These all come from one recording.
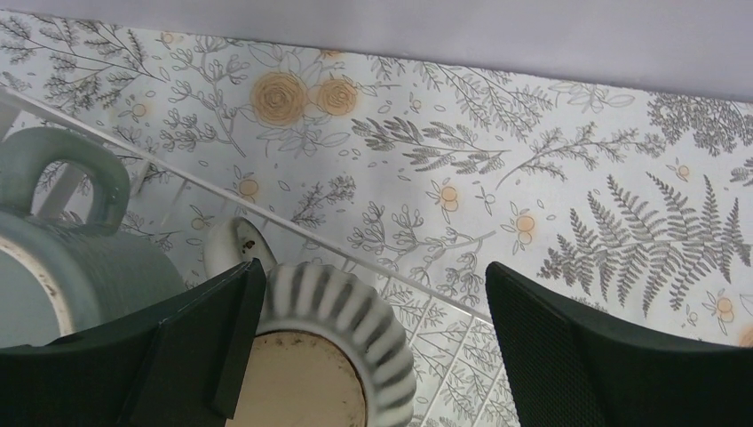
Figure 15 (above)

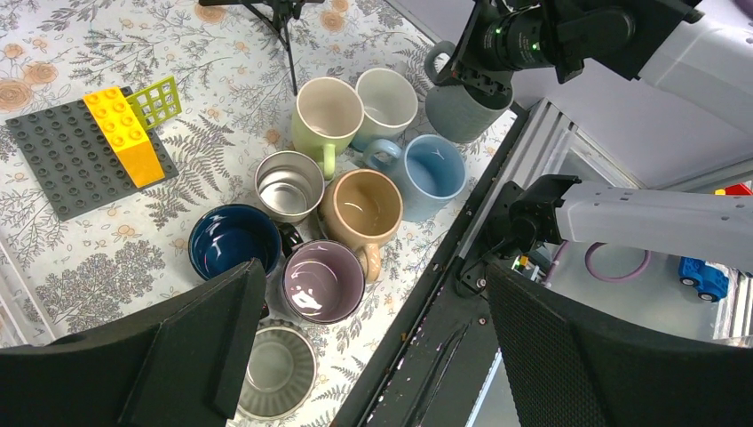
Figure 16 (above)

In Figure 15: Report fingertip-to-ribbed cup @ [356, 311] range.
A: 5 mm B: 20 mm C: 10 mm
B
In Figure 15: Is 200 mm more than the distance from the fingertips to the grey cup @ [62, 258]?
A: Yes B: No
A
